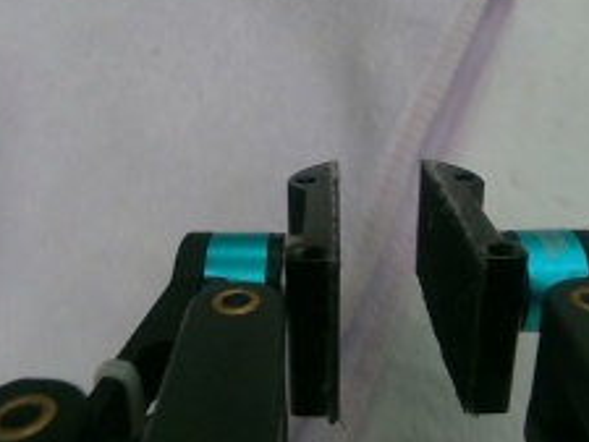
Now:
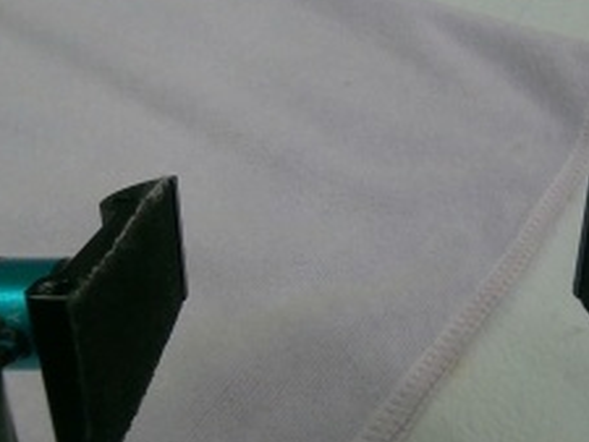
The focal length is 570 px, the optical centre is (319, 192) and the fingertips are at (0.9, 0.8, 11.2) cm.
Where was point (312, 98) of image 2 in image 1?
[109, 82]
